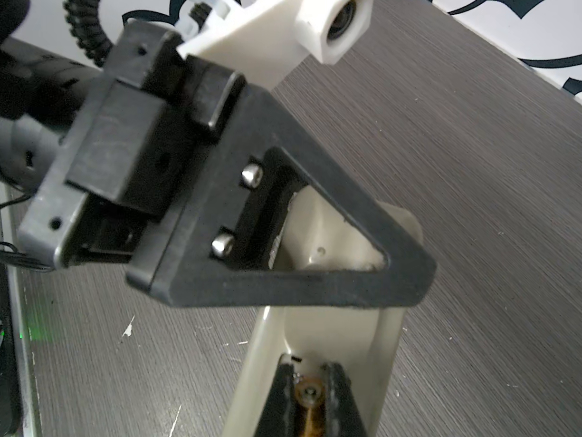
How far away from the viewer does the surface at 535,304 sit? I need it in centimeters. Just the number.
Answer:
30.7
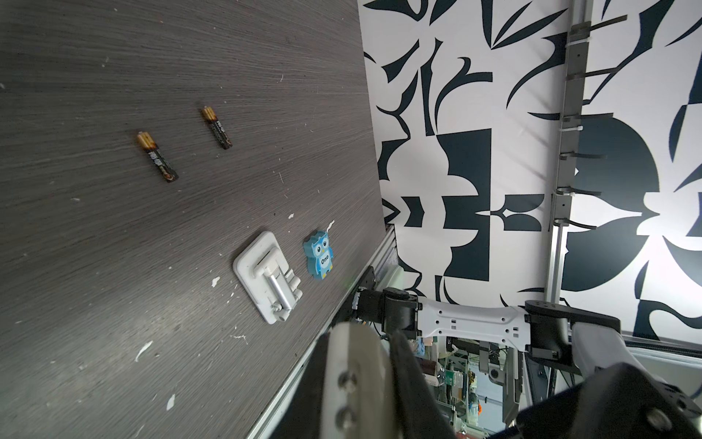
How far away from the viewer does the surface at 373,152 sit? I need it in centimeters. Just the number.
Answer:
67.6
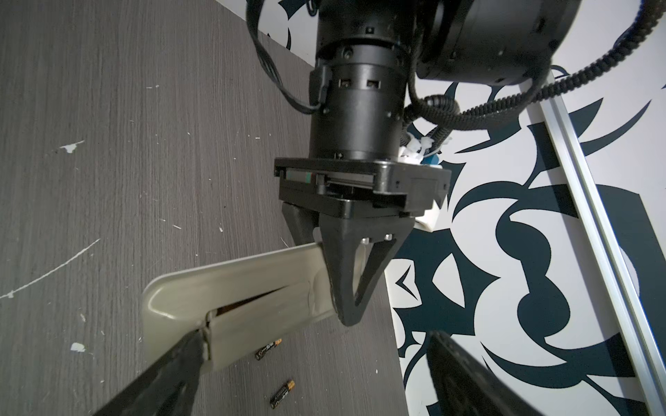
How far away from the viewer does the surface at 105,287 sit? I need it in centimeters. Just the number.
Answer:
24.7
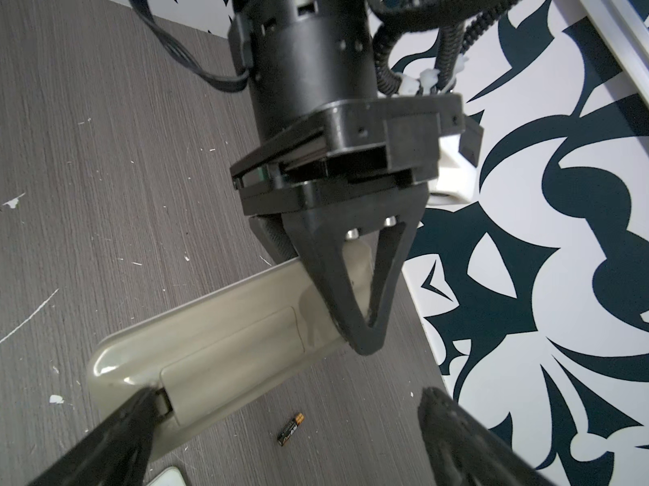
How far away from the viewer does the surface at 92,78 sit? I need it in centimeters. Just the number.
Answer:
33.7
